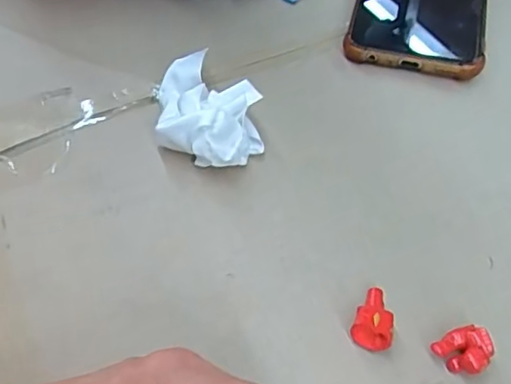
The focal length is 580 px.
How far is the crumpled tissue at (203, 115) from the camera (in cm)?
29.7
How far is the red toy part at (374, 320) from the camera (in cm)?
24.6
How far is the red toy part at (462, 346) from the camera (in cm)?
23.9
